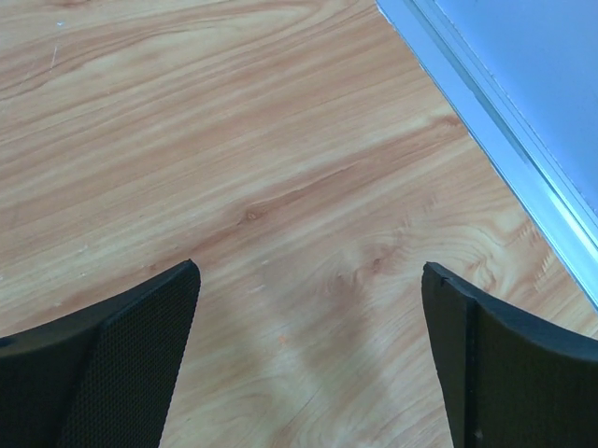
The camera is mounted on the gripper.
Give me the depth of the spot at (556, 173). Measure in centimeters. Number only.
28.9
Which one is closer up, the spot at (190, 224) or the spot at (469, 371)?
spot at (469, 371)
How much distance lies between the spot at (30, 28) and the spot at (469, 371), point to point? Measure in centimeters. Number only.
27.5
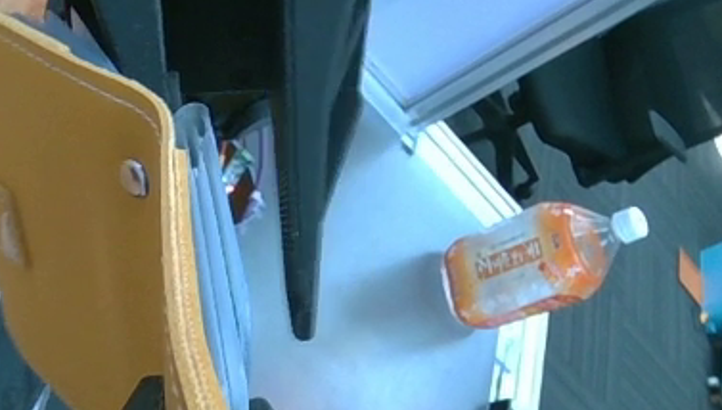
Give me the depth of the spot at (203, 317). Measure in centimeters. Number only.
11.9
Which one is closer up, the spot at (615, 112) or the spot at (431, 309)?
spot at (431, 309)
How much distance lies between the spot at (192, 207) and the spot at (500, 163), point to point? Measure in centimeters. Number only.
269.5
